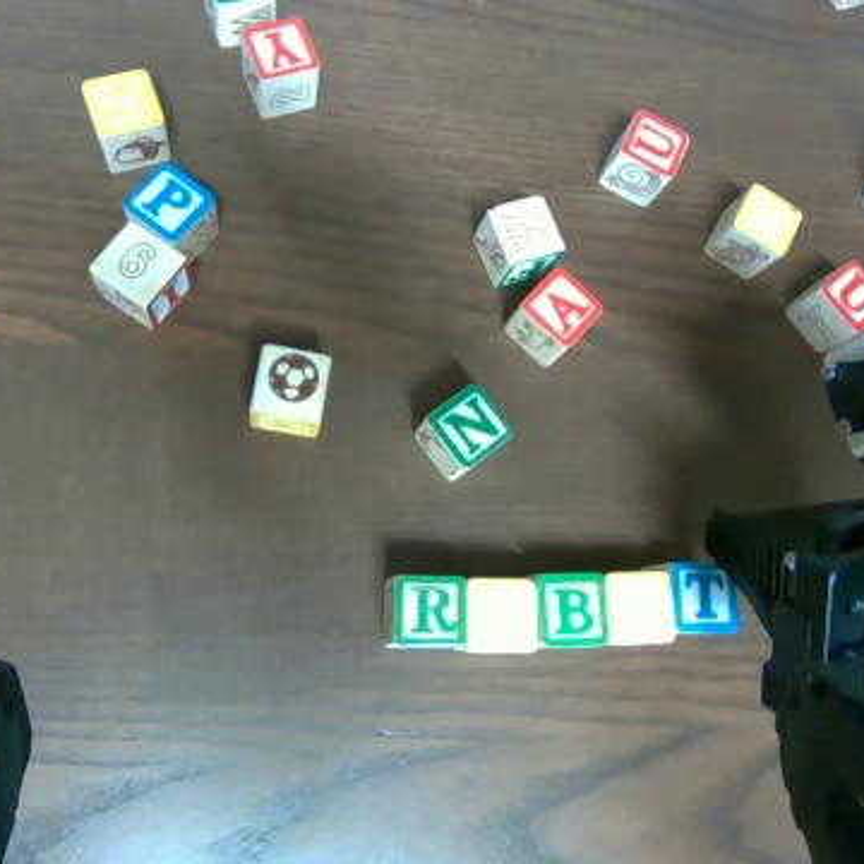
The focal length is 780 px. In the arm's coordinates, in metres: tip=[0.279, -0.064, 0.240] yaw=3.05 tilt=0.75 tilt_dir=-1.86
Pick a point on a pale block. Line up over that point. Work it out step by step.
Pale block: at (500, 598)
Where the gripper would land: (287, 667)
Error right in the picture ≈ 0.085 m
Error up in the picture ≈ 0.028 m
Picture right, in the arm's axes = (cos(yaw), sin(yaw)) = (cos(3.05), sin(3.05)) = (-0.996, 0.091)
Picture up, in the arm's axes = (-sin(yaw), cos(yaw)) = (-0.091, -0.996)
Move = error right × picture right + error up × picture up = 0.085 × (-0.996, 0.091) + 0.028 × (-0.091, -0.996) = (-0.087, -0.020) m
Goal = tip + move = (0.279, -0.064) + (-0.087, -0.020) = (0.192, -0.084) m
Length of the move = √((-0.087)² + (-0.020)²) = 0.089 m
Lined up before the move (within 0.02 m)? 0.089 ≥ 0.02, so no
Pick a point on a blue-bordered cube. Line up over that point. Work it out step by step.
Blue-bordered cube: at (169, 205)
Where the gripper would land: (287, 667)
Error right in the picture ≈ -0.062 m
Error up in the picture ≈ 0.193 m
Picture right, in the arm's axes = (cos(yaw), sin(yaw)) = (cos(3.05), sin(3.05)) = (-0.996, 0.091)
Picture up, in the arm's axes = (-sin(yaw), cos(yaw)) = (-0.091, -0.996)
Move = error right × picture right + error up × picture up = -0.062 × (-0.996, 0.091) + 0.193 × (-0.091, -0.996) = (0.044, -0.198) m
Goal = tip + move = (0.279, -0.064) + (0.044, -0.198) = (0.323, -0.262) m
Length of the move = √(0.044² + (-0.198)²) = 0.203 m
Lined up before the move (within 0.02 m)? 0.203 ≥ 0.02, so no
